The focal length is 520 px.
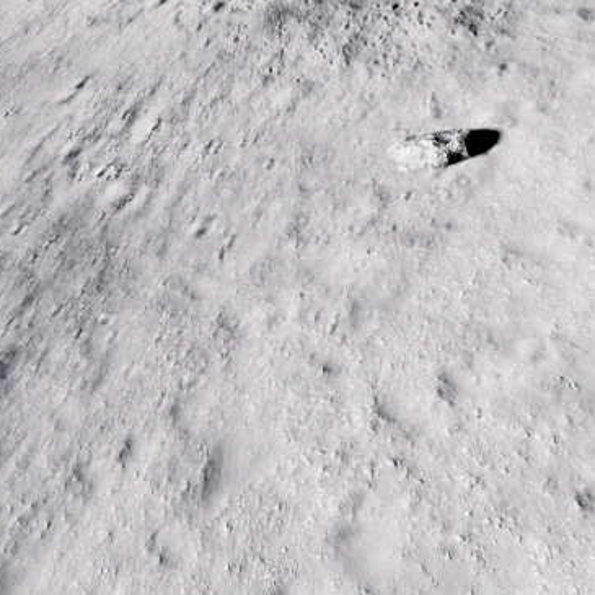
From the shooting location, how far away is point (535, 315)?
31.0 feet

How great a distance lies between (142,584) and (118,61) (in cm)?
2215

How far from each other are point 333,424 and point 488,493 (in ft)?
8.04

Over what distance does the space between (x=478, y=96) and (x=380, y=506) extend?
1097 centimetres

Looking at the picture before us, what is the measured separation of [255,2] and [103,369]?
62.3 ft

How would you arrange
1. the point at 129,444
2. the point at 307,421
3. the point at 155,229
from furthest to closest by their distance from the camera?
the point at 155,229, the point at 129,444, the point at 307,421

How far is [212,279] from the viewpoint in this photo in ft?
41.3

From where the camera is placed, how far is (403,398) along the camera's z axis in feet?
29.7

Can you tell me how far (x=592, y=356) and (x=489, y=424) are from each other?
1.91m

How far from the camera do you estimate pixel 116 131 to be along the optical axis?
18866 mm

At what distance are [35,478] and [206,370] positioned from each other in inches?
158

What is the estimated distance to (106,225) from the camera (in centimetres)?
1535

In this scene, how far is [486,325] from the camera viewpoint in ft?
31.4

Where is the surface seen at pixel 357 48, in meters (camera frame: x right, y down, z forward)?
(2.00, -8.60, 17.79)

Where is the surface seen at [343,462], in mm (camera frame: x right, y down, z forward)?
(649, 2550, 8590)

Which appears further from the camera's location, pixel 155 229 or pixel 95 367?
pixel 155 229

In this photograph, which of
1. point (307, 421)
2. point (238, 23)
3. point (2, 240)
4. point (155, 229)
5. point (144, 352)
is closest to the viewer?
point (307, 421)

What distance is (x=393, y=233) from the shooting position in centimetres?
1185

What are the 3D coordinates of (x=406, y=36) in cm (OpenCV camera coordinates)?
(351, -864, 1728)

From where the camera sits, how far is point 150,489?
9245 mm

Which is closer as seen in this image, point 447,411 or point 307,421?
point 447,411

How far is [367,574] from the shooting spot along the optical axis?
24.4 feet

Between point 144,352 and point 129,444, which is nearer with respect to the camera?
point 129,444
